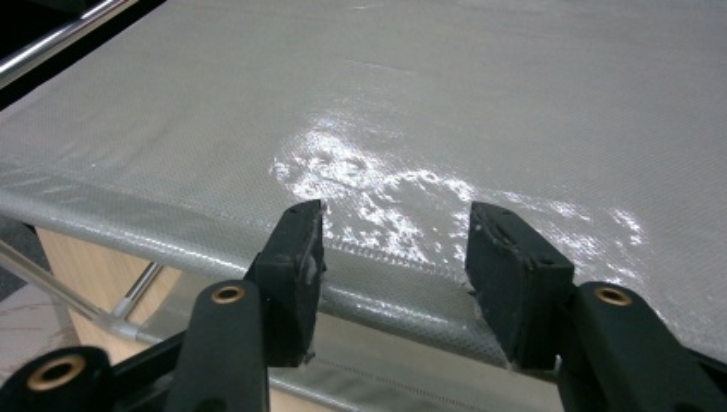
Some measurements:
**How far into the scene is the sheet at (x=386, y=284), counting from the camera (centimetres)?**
It's 12.8 centimetres away.

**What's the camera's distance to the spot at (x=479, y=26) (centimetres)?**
Approximately 30.8 centimetres.

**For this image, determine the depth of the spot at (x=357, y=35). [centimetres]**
Close to 30.2 centimetres.

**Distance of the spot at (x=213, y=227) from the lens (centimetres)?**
The spot at (x=213, y=227) sits about 16.4 centimetres away.

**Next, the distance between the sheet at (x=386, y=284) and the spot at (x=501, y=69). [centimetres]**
Approximately 20.4 centimetres.

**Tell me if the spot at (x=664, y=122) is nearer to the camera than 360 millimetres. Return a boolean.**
True

